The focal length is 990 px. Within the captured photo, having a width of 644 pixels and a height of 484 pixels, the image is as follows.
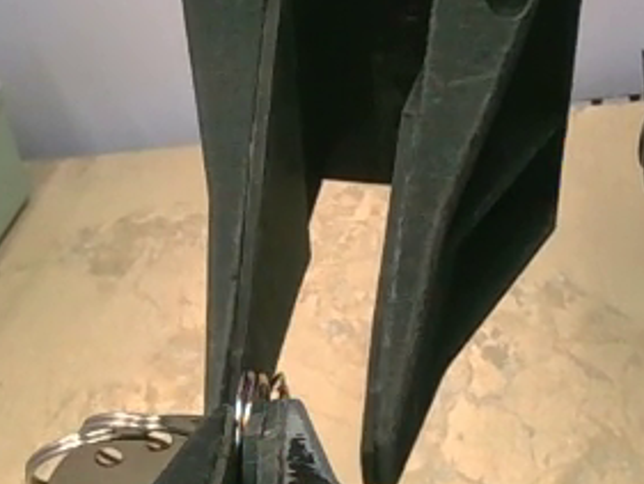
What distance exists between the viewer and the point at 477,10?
152mm

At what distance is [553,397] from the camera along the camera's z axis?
0.55 meters

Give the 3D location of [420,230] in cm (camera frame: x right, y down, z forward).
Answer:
(1.5, -0.2, 15.1)

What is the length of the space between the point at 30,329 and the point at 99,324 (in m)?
0.06

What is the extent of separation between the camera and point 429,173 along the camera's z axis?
15.1 centimetres

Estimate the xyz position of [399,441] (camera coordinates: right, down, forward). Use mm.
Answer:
(12, 30, 150)

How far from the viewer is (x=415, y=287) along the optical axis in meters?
0.15

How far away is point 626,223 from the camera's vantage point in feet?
2.13

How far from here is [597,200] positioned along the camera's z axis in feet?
2.21

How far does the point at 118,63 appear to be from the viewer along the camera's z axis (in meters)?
0.91

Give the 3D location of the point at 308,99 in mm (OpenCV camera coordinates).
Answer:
(-3, -26, 182)

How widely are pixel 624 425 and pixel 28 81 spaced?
669mm

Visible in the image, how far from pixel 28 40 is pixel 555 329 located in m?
0.58

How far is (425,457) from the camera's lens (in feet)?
1.75

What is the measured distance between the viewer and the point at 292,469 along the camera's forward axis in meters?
0.11

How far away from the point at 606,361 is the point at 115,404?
0.30 metres
